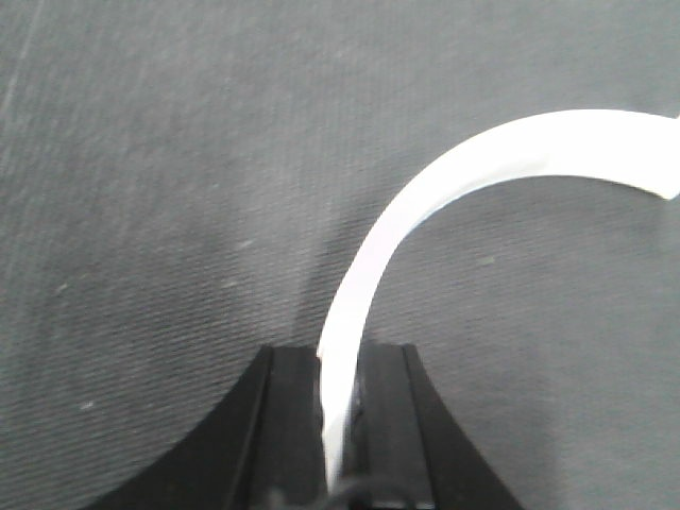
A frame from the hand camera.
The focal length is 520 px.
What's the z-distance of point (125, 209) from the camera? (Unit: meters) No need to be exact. roughly 0.14 m
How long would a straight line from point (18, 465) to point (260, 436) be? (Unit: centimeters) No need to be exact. roughly 7 cm
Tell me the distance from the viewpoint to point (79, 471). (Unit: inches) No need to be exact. roughly 5 in
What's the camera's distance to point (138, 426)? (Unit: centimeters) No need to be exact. roughly 13 cm
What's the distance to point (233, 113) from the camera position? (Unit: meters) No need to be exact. roughly 0.16 m
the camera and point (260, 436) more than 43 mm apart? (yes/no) yes
